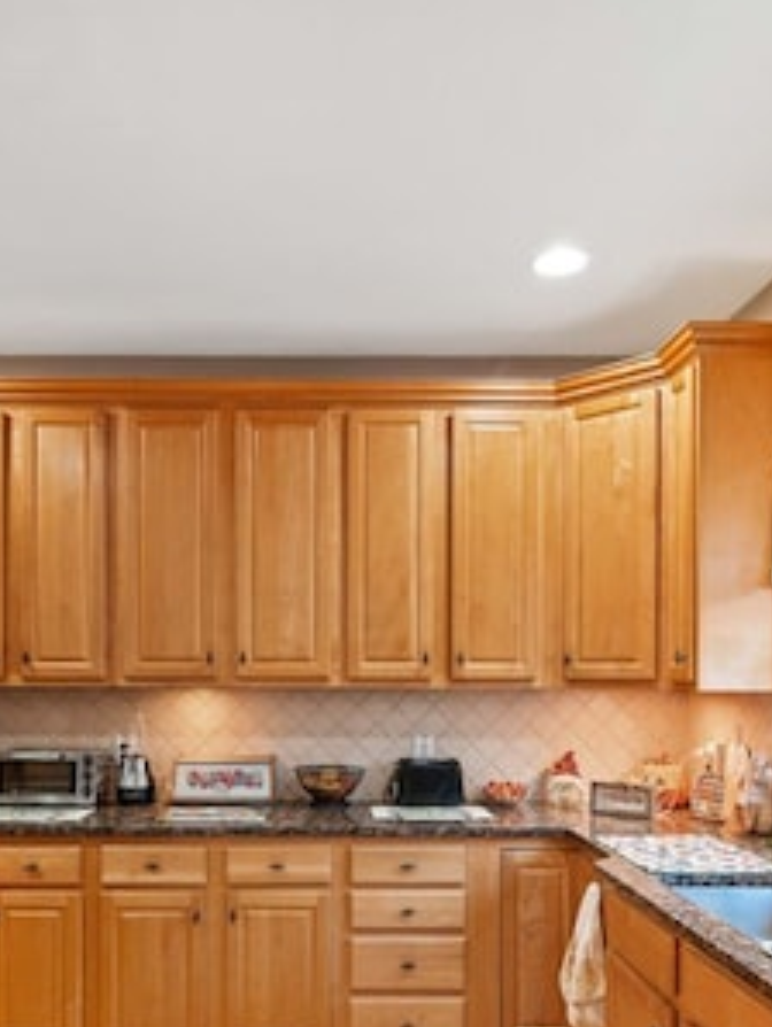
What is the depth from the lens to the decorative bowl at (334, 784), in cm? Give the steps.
Opposite edges: (295, 774), (366, 774)
Actual span across the view ~ 28.2 cm
Apparent span = 366 - 295 = 71 px
Focal length ~ 1050 px
Depth = focal length * actual span / apparent span = 1050 * 28.2 / 71 = 417.0 cm
